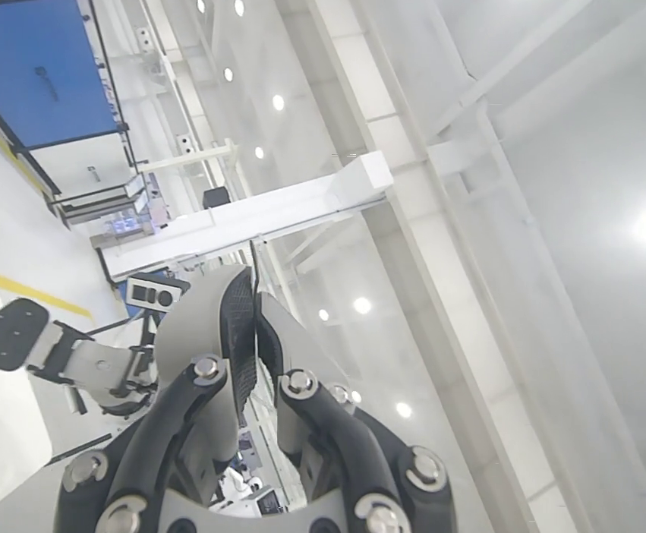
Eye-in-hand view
- distant one of the surface at (70, 70), the surface at (197, 39): surface at (197, 39)
- distant one of the surface at (410, 351), the surface at (543, 402): surface at (410, 351)
- distant one of the surface at (395, 307), the surface at (479, 106): surface at (395, 307)
- the surface at (409, 77) depth (from camera) (feet): 10.3
- the surface at (197, 39) to the surface at (409, 77) dist (feet): 12.0
